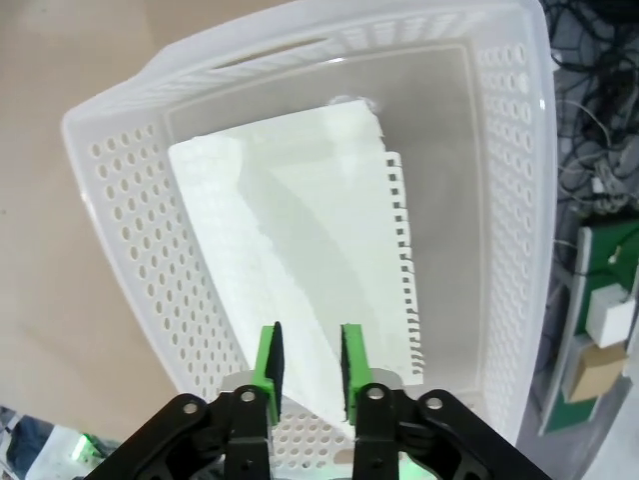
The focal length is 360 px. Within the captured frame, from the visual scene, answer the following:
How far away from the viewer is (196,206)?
8.93 inches

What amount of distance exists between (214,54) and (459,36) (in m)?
0.120

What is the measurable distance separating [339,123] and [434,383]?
0.210 m

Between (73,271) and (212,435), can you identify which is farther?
(73,271)

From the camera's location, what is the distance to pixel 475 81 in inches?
6.58

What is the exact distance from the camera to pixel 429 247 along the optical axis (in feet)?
0.719

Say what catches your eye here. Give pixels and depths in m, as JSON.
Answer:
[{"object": "white perforated basket", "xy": [130, 199], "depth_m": 0.181}]

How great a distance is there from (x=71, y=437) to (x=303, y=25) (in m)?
1.066

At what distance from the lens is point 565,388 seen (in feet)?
3.527

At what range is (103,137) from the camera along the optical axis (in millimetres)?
158

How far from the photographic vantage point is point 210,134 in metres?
0.204

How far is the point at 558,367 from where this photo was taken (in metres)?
1.109

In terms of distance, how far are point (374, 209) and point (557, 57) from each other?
1043mm

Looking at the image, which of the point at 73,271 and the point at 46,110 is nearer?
the point at 46,110

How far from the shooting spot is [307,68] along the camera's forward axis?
18.2 cm

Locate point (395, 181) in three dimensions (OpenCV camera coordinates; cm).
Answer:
(4.4, -3.9, 20.3)

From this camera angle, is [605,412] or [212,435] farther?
[605,412]

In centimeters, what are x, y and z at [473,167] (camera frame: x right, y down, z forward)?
(8.8, -4.7, 19.2)
